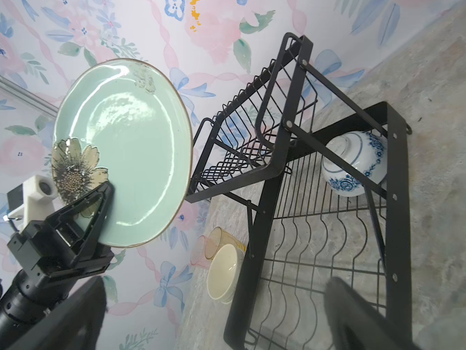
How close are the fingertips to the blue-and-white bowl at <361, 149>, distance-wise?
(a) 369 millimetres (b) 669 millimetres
a

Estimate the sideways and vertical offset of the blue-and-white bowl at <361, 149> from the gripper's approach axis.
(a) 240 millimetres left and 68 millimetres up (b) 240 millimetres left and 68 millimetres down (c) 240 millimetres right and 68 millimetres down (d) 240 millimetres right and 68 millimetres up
c

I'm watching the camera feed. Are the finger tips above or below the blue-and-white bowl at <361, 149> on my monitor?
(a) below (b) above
a

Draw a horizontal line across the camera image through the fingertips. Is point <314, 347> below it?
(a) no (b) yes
b

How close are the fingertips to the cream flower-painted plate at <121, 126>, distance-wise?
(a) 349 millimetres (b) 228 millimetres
b

